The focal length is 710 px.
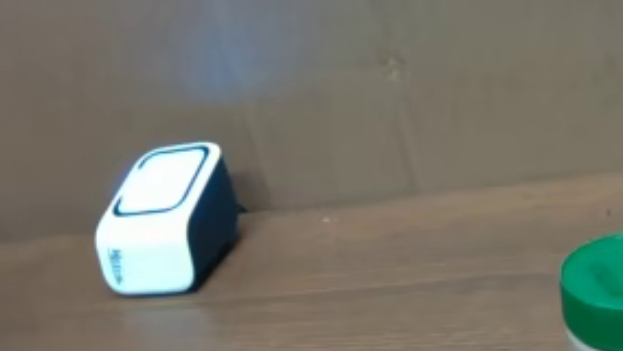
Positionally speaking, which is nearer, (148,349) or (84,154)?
(148,349)

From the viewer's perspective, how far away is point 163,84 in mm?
697

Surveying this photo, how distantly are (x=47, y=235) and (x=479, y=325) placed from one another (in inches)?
22.17

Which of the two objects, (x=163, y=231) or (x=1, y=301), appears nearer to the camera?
(x=163, y=231)

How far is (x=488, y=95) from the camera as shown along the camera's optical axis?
1.953ft

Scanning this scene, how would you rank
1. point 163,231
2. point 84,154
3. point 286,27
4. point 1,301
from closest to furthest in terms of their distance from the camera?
point 163,231 < point 286,27 < point 1,301 < point 84,154

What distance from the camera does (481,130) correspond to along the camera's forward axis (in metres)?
0.609

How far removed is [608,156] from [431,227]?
16.1cm

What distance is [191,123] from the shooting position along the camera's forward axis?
704mm

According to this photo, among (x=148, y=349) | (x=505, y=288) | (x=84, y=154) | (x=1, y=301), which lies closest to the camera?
(x=505, y=288)

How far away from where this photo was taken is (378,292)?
1.666ft

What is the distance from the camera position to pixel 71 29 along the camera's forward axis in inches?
27.95

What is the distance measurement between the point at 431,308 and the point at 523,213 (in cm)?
14.2

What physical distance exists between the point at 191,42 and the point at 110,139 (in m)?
0.149

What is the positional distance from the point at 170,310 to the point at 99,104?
260 millimetres

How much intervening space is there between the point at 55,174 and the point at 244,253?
28.0 centimetres

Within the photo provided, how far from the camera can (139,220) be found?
23.29 inches

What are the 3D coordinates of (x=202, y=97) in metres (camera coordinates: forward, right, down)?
(0.689, -0.101, -0.072)

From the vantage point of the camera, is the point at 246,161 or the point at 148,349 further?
the point at 246,161

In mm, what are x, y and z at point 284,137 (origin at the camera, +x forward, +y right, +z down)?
(675, -24, -35)

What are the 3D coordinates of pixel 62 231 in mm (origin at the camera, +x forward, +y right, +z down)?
(823, -279, 65)

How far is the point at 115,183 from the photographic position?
0.768 m

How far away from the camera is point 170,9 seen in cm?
66.3
